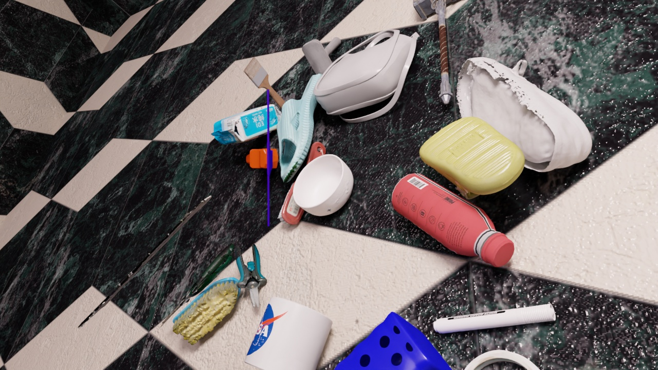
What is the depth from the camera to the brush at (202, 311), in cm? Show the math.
Opposite edges: (179, 334), (237, 279)
Real span parallel to the image plane ≈ 13.8 cm
Apparent span = √((237 − 179)² + (334 − 279)²) = 80 px
Focal length ≈ 470 px
Depth = focal length × real span ÷ apparent span = 470 × 13.8 ÷ 80 = 81.1 cm
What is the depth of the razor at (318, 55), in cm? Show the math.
Opposite edges: (303, 45), (339, 45)
Real span parallel to the image plane ≈ 7.9 cm
Apparent span = 339 − 303 = 36 px
Depth = focal length × real span ÷ apparent span = 470 × 7.9 ÷ 36 = 103.1 cm
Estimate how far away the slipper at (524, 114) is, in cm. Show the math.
Opposite edges: (463, 63), (584, 159)
Real span parallel to the image plane ≈ 20.2 cm
Apparent span = √((584 − 463)² + (159 − 63)²) = 154 px
Depth = focal length × real span ÷ apparent span = 470 × 20.2 ÷ 154 = 61.6 cm
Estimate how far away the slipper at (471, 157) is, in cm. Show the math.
Opposite edges: (441, 128), (508, 186)
Real span parallel to the image plane ≈ 11.3 cm
Apparent span = √((508 − 441)² + (186 − 128)²) = 89 px
Depth = focal length × real span ÷ apparent span = 470 × 11.3 ÷ 89 = 59.7 cm
